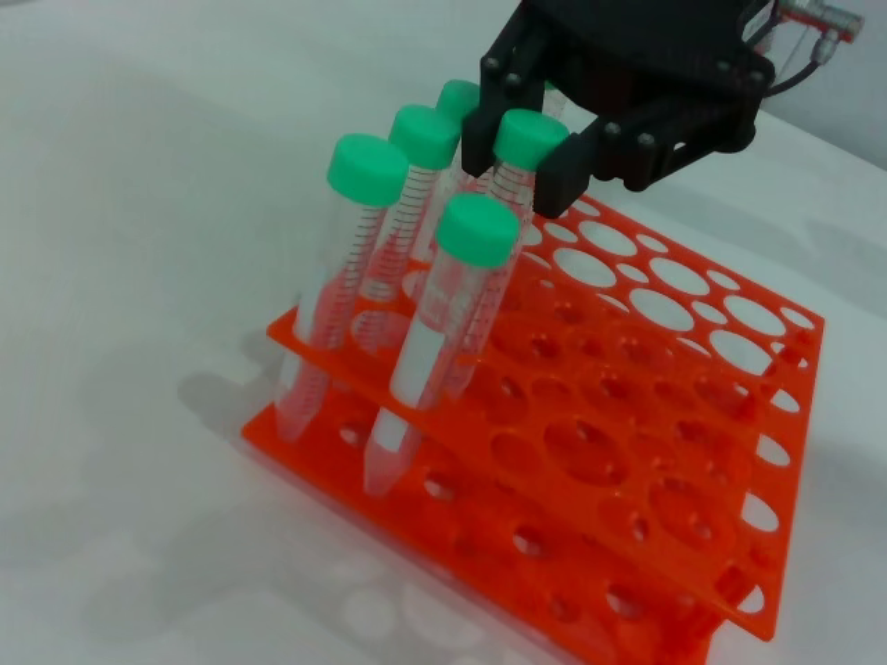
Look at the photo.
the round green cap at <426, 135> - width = 19 millimetres
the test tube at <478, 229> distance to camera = 211 millimetres
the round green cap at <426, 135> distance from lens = 247 millimetres
